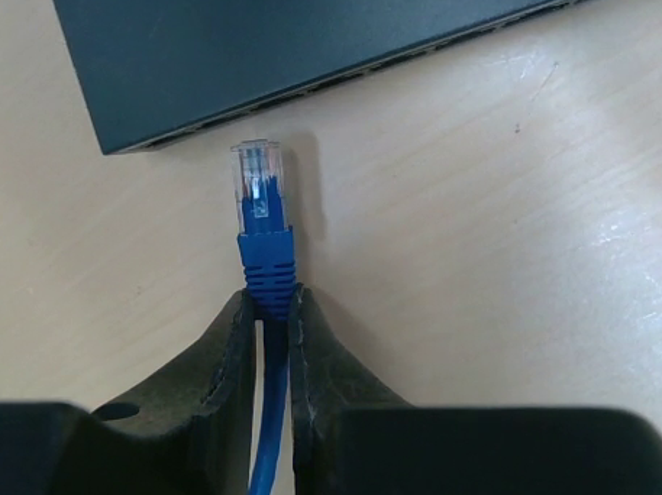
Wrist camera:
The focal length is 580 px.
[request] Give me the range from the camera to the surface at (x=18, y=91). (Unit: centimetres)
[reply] 15.9 centimeters
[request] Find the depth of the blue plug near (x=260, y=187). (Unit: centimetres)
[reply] 12.9 centimeters
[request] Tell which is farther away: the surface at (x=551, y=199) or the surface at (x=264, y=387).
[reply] the surface at (x=551, y=199)
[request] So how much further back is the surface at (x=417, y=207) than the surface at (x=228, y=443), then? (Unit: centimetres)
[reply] 8.5 centimeters
